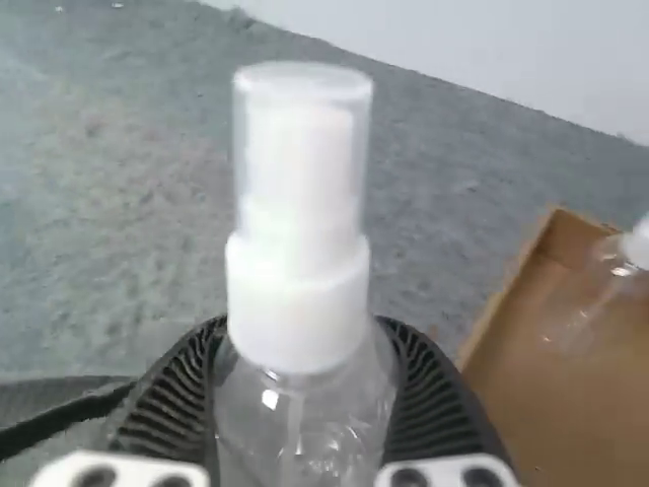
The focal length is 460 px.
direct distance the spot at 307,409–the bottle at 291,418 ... 0.4 cm.
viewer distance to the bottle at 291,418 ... 9.9 cm.
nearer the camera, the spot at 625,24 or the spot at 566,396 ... The spot at 566,396.
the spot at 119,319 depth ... 33.2 cm.
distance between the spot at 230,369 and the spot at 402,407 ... 4.0 cm.
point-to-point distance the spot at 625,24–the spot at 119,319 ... 53.1 cm.
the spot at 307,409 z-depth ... 10.0 cm.
